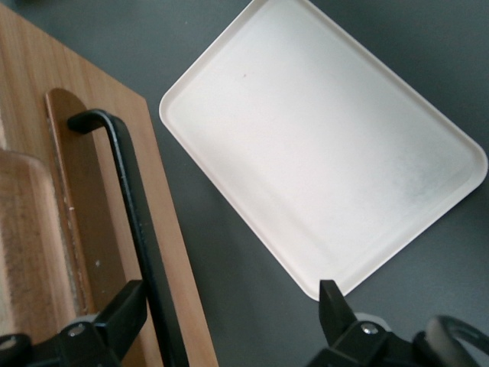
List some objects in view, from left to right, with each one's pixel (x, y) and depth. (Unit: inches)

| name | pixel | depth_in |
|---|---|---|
| wooden board with handle | [33, 63] | 7.2 |
| white plastic tray | [334, 161] | 15.3 |

